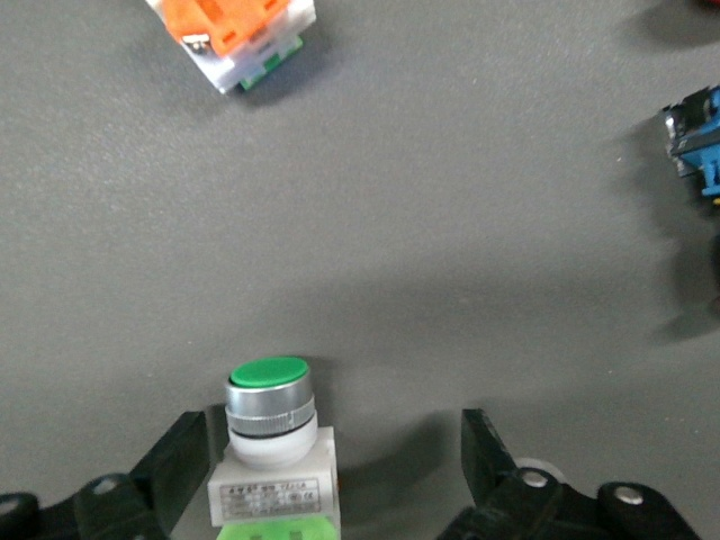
[request] If the orange-tipped button at pixel 231,21 slid sideways at a constant speed, which way, left or right, would get it out of the photo sooner?
A: right B: left
[reply] B
[request] If the camera swivels sideways, in which direction, left or right, is the orange-tipped button at pixel 231,21 lost before it is ever centred?
A: left B: right
[reply] B
